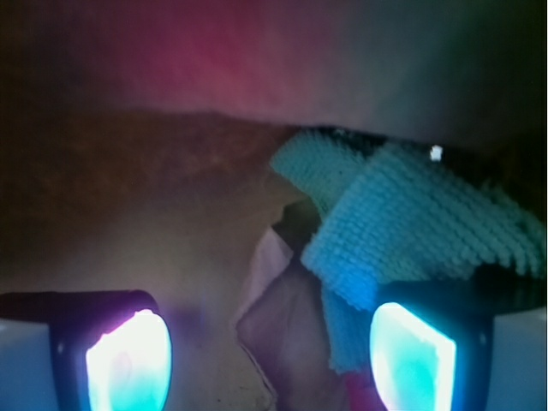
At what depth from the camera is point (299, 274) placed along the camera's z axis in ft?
0.319

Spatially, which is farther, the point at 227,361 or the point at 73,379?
the point at 227,361

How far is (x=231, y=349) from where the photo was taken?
0.097 metres

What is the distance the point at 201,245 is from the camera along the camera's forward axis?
10.9cm

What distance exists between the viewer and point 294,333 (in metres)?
0.096

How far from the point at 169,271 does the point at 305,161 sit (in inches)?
2.50

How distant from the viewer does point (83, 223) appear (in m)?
0.098

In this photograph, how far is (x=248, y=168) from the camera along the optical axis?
111mm

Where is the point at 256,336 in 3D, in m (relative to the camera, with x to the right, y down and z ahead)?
(-0.001, 0.043, 0.094)

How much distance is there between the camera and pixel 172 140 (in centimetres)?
9.7

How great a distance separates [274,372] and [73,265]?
8.0 cm

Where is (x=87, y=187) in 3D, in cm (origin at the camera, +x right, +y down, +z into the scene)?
(-5.9, -0.7, 9.4)

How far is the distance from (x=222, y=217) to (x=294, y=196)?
0.031 meters

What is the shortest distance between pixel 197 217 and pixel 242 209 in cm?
1.8

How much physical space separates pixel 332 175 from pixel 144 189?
0.066 metres

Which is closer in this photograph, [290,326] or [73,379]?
[73,379]

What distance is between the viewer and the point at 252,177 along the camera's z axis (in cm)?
11.3

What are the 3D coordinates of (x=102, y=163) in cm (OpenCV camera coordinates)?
(-5.2, -1.5, 9.2)

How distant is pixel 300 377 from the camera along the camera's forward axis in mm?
93

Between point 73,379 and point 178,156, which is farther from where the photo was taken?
point 178,156

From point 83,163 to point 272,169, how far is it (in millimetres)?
67
